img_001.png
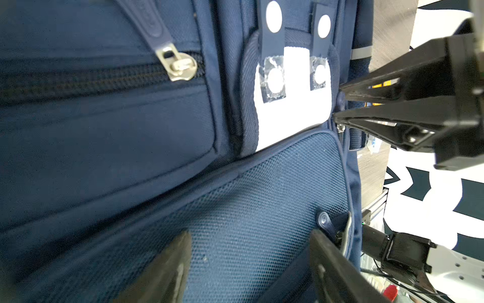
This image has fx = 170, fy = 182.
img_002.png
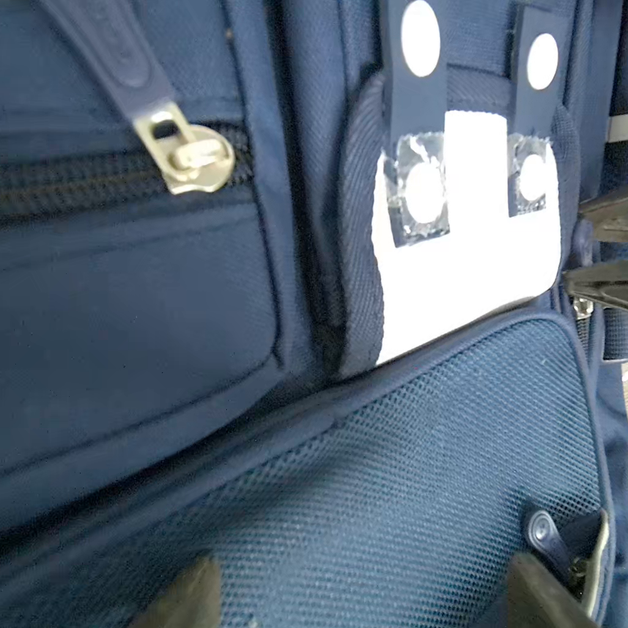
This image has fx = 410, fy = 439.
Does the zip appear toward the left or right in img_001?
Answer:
left
